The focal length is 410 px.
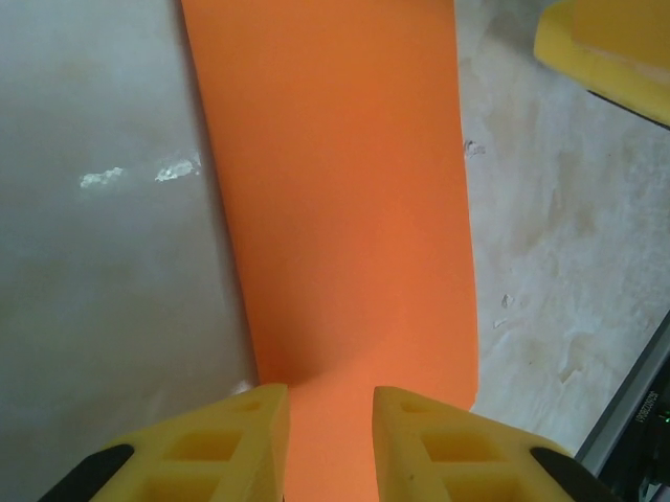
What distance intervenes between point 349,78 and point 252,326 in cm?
6.5

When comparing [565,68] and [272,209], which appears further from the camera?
[565,68]

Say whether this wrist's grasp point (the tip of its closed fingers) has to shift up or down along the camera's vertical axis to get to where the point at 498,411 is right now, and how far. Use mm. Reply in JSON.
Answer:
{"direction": "down", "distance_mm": 39}

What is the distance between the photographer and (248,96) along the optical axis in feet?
0.295

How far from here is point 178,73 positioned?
0.083 metres

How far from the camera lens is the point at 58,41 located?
7.0cm

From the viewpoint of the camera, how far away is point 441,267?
13.4cm

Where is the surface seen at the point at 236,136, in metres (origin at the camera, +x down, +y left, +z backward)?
(-0.026, 0.020, -0.090)

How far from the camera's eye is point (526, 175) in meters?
0.178

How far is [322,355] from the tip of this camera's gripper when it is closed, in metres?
0.017

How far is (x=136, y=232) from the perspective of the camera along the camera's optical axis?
0.083m

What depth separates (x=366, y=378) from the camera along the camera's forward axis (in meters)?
0.119

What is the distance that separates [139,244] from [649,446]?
1.349 ft

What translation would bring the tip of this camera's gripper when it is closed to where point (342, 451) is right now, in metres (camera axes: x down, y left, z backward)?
(0.023, -0.003, -0.026)

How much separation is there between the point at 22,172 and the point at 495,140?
151 millimetres

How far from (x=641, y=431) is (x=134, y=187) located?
405mm

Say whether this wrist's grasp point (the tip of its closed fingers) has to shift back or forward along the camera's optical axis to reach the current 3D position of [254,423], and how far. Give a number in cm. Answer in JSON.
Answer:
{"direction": "back", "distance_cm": 2.3}

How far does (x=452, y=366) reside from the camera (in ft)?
0.485

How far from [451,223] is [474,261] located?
32 mm

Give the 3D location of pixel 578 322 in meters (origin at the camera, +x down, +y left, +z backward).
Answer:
(0.040, -0.146, -0.238)

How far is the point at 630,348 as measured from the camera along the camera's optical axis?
0.317 m

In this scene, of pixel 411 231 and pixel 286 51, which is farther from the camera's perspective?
pixel 411 231

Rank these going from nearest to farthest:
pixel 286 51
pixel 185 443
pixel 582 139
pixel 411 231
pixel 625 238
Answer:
pixel 185 443 < pixel 286 51 < pixel 411 231 < pixel 582 139 < pixel 625 238

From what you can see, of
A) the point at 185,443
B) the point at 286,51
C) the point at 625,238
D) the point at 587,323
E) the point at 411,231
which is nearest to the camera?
the point at 185,443

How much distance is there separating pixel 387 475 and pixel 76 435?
0.061 meters

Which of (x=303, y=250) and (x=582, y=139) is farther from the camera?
(x=582, y=139)

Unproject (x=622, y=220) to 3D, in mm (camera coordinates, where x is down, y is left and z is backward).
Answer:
(-22, -192, -266)
